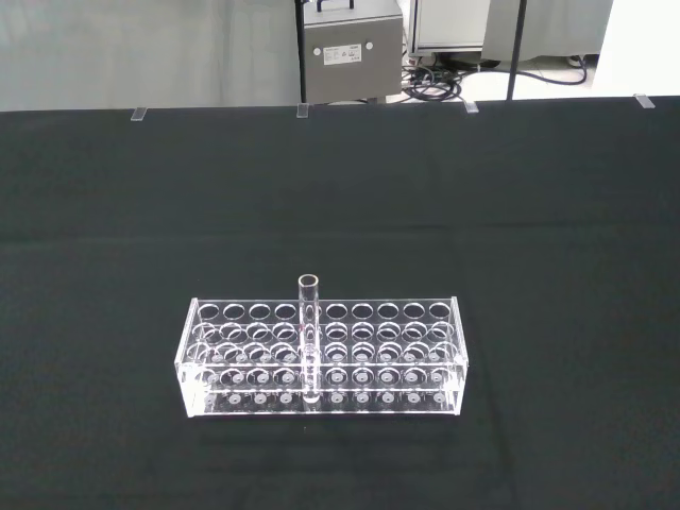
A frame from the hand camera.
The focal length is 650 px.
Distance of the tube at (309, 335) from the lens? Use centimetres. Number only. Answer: 57.1
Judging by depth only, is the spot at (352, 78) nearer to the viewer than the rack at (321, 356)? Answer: No.
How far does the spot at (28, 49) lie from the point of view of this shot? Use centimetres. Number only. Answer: 176.7
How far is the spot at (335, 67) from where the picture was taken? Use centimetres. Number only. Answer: 213.3
